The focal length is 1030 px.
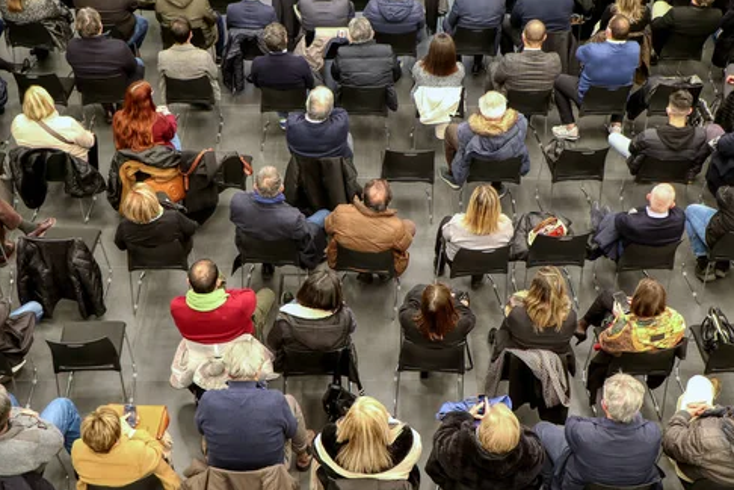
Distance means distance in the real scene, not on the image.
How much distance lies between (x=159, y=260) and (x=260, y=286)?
1016 millimetres

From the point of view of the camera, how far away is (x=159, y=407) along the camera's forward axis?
6.52 meters

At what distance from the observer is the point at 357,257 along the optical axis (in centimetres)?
754

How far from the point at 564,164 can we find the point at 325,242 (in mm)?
2087

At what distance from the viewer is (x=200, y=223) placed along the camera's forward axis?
8.83m

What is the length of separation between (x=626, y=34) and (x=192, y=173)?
13.5 ft

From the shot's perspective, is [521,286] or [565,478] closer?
[565,478]

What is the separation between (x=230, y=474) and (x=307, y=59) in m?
5.06

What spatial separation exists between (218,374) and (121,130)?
256 centimetres

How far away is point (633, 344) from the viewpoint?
6787 millimetres

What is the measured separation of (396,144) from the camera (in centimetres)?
991

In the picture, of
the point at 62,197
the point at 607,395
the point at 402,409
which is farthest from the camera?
the point at 62,197

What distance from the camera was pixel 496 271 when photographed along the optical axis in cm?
762

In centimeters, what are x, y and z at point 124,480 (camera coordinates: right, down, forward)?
(-138, 134, 588)

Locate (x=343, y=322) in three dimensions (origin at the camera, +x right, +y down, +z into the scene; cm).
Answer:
(-15, 51, 672)

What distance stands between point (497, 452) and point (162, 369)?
291 cm

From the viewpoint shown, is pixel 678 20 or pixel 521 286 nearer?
pixel 521 286

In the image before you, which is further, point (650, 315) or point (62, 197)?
point (62, 197)

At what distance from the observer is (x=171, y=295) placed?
8230 mm

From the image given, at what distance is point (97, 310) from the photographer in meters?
7.91

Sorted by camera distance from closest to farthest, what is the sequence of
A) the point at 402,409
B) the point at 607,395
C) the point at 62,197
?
the point at 607,395 → the point at 402,409 → the point at 62,197

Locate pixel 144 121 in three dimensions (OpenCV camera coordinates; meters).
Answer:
(-1.80, -0.99, 8.30)

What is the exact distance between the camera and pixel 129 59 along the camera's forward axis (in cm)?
934
